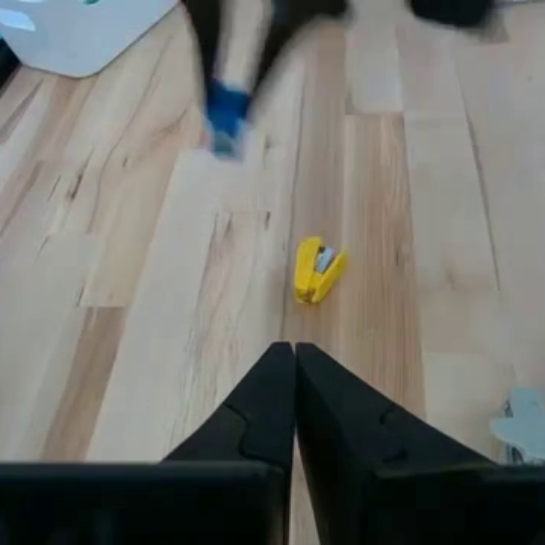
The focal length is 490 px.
> What does the small yellow stapler measure across? (Unit: cm) Format: JSON
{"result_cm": 2.5}
